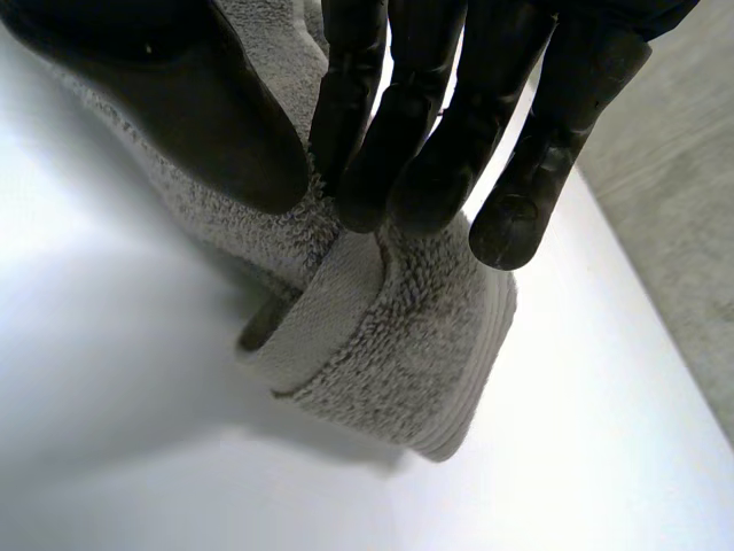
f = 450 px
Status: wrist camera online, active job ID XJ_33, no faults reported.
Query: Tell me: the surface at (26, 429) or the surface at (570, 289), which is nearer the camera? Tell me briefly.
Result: The surface at (26, 429), I think.
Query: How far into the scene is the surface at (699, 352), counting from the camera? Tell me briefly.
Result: The camera is 55.8 cm from the surface at (699, 352).
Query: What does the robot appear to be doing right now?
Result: Handling a piece of cloth
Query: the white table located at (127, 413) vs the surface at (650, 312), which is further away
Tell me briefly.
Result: The more distant is the surface at (650, 312).
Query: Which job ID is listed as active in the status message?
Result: XJ_33
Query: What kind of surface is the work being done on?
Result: A smooth white tabletop
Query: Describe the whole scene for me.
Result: A black robotic hand reaches down from the top of the view over a grey, fluffy towel that is bunched and folded over. The towel rests on a smooth white table. Beyond the table's edge on the right, a grey floor can be seen.
